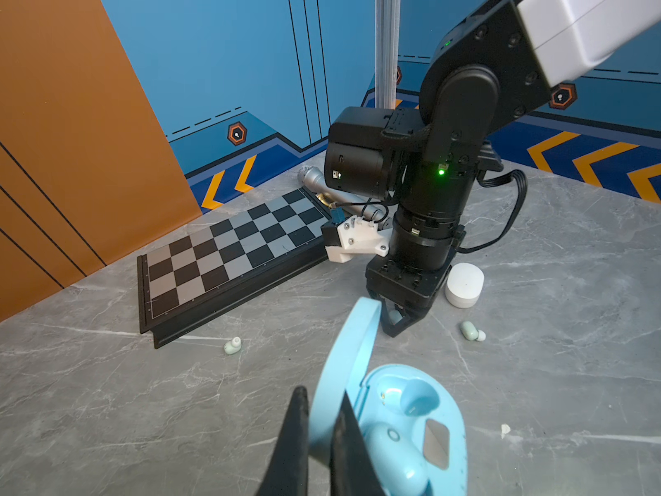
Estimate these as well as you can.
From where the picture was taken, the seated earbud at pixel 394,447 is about 3.5 inches away.
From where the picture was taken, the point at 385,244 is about 11.8 inches away.
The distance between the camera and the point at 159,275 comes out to 16.3 inches.
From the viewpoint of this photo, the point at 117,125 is 17.5 inches away.
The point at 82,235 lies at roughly 18.9 inches from the camera.
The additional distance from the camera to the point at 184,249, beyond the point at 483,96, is 11.3 inches.
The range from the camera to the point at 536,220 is 18.4 inches.
